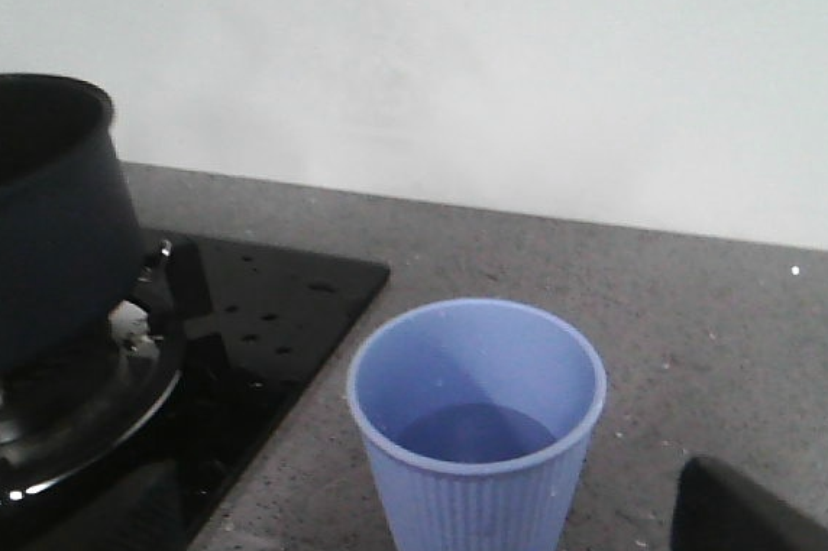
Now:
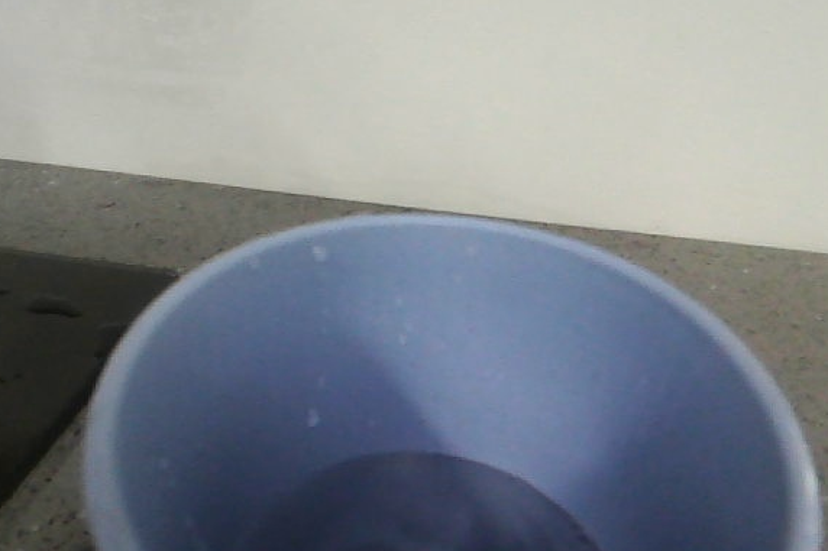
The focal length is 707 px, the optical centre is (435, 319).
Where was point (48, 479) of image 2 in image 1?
[325, 379]
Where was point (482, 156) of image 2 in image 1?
[598, 182]
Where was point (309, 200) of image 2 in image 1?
[474, 211]
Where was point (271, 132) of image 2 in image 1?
[450, 165]
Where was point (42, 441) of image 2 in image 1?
[321, 360]
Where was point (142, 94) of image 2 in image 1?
[368, 141]
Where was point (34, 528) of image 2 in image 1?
[320, 401]
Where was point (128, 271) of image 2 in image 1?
[360, 264]
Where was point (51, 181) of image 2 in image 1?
[311, 198]
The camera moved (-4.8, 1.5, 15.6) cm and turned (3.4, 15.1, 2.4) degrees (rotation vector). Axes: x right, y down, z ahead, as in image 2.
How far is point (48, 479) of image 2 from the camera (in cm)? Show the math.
Same point in image 1: (325, 379)
Lens distortion: small
With the camera's turn undone = (325, 379) rotated by (-3.4, -15.1, -2.4) degrees = (123, 438)
Disparity in x = 123 - 48 = 75 px
Pixels from centre = 123 - 435 = -312 px
Depth = (focal length * move right - pixels from centre * move ahead) / disparity = (707 * (-4.8) - (-312) * 15.6) / 75 = (-3393.6 - (-4867.2)) / 75 = 1473.6 / 75 = 19.6 cm
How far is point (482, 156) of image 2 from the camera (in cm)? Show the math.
Same point in image 1: (598, 182)
Lens distortion: small
With the camera's turn undone = (598, 182) rotated by (-3.4, -15.1, -2.4) degrees = (403, 225)
Disparity in x = 403 - 482 = -79 px
Pixels from centre = 403 - 435 = -32 px
Depth = (focal length * move right - pixels from centre * move ahead) / disparity = (707 * (-4.8) - (-32) * 15.6) / (-79) = (-3393.6 - (-499.2)) / (-79) = -2894.4 / (-79) = 36.6 cm
